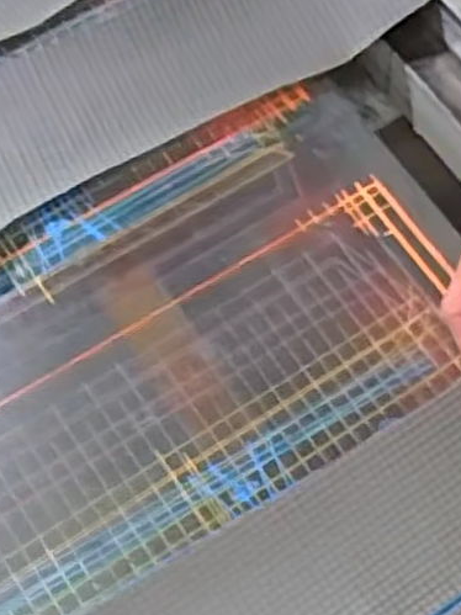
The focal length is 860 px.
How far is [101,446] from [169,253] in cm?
11.7

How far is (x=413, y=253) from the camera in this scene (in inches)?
19.22

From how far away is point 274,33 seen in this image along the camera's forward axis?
54.2 centimetres

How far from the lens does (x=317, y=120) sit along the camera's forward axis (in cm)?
52.8

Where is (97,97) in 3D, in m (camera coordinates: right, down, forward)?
(-0.074, -0.117, 0.539)

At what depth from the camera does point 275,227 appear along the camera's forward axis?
499 mm

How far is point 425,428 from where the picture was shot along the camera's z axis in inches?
16.69

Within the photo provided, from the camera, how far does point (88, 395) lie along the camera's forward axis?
0.457 m

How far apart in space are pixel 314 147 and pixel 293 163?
0.055 feet

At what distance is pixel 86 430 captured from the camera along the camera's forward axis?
0.449 m

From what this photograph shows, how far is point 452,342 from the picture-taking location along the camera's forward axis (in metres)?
0.458

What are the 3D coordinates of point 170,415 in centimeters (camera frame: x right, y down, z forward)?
(-3.1, 5.7, 45.1)

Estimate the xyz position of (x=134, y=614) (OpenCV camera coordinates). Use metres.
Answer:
(-0.046, 0.145, 0.396)

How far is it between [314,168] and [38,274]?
0.167 meters

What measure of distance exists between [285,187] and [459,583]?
243 mm

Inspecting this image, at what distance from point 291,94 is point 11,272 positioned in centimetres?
19.1

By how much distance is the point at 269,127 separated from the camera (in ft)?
1.735
